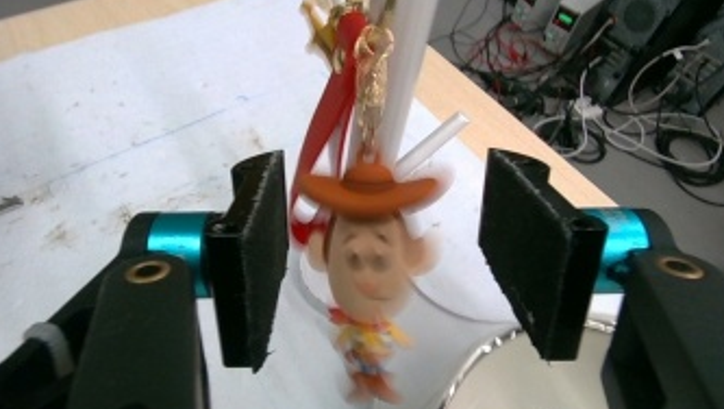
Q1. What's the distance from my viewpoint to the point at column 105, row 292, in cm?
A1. 6.6 cm.

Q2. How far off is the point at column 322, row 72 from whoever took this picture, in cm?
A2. 38.2 cm.

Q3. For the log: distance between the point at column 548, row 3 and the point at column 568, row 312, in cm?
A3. 167.5 cm.

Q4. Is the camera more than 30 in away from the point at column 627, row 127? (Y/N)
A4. Y.

